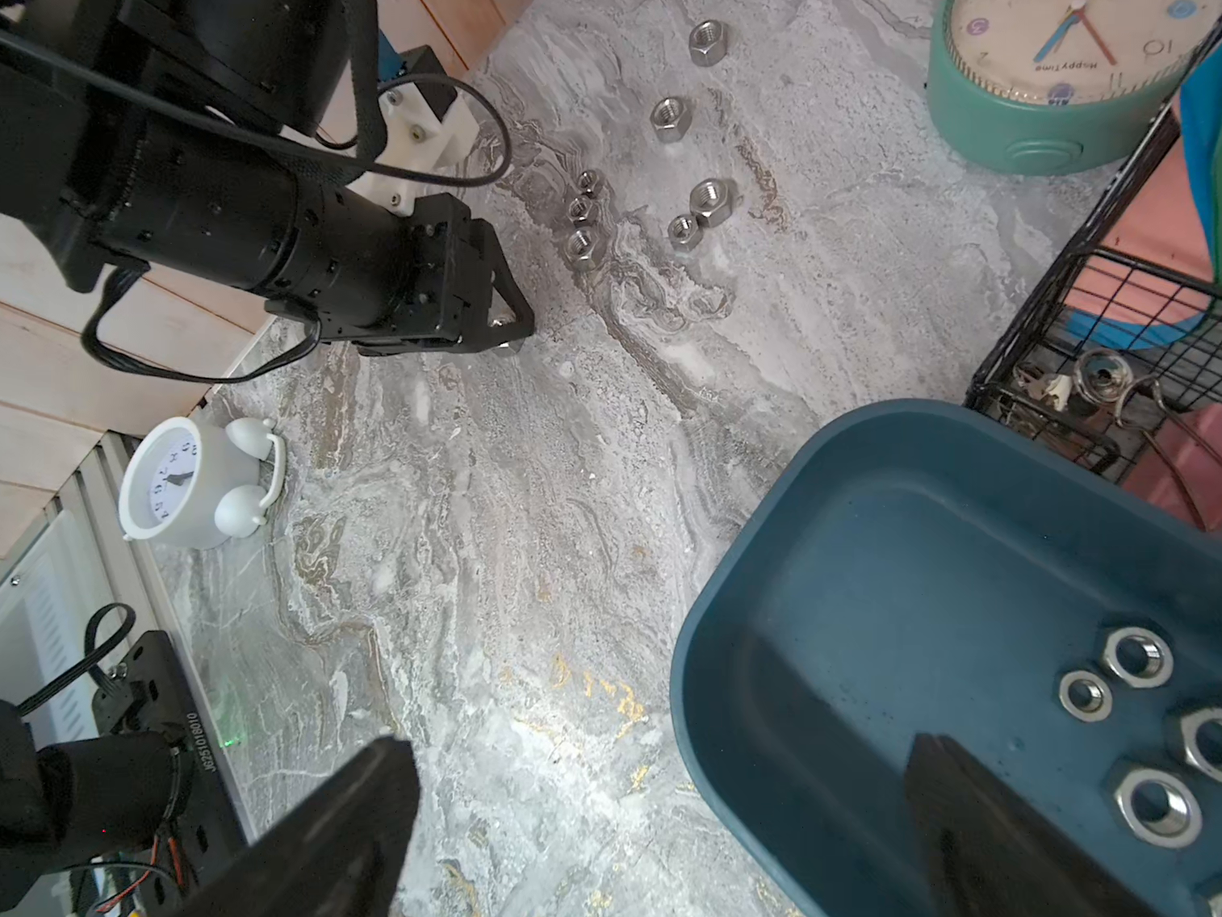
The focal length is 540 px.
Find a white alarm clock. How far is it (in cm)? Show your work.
Pixel: (193, 497)
Endpoints: (122, 483), (283, 483)
Span in the image = 283 - 122 = 161 px
Real span ~ 11.7 cm
Depth = focal length * real span / span in the image = 540 * 11.7 / 161 = 39.2 cm
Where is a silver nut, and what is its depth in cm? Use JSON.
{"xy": [1221, 743], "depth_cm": 19.8}
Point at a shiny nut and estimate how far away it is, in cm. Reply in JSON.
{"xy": [683, 228], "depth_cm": 34.2}
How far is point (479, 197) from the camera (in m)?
0.413
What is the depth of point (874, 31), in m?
0.335
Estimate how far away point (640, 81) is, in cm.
39.1
